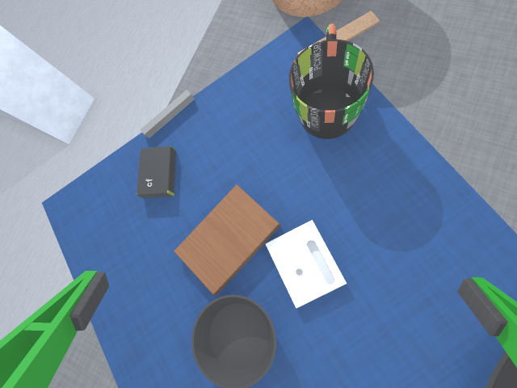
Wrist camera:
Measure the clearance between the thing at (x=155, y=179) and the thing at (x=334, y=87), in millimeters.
154

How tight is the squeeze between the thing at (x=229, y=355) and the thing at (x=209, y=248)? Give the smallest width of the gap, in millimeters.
9

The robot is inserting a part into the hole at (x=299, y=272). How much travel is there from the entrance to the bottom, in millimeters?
5

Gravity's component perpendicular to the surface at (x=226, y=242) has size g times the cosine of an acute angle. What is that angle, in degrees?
0

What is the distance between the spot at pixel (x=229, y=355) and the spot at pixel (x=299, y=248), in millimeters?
129

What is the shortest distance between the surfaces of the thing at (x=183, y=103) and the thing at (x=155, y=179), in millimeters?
20

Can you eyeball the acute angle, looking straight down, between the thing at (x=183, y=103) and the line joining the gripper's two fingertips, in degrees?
41

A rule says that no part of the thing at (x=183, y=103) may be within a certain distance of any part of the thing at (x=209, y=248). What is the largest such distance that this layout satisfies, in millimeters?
133

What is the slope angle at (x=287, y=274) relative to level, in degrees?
0

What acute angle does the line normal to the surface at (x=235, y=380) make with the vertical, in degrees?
70

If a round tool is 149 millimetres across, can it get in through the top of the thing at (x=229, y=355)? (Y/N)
N.

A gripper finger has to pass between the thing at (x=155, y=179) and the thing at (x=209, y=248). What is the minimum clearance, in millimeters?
54

